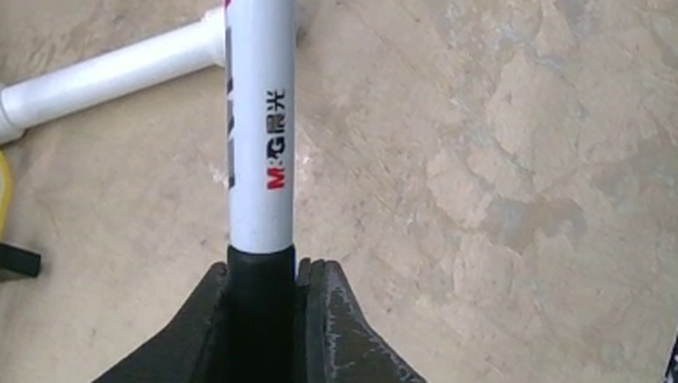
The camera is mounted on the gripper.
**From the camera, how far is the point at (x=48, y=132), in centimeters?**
about 43.8 centimeters

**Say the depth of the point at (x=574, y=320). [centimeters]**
about 35.1 centimeters

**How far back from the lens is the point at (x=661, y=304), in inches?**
about 13.7 inches

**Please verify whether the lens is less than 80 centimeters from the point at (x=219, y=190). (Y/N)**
Y

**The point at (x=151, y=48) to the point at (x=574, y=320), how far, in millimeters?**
about 257 millimeters

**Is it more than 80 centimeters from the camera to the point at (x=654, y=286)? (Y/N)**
N

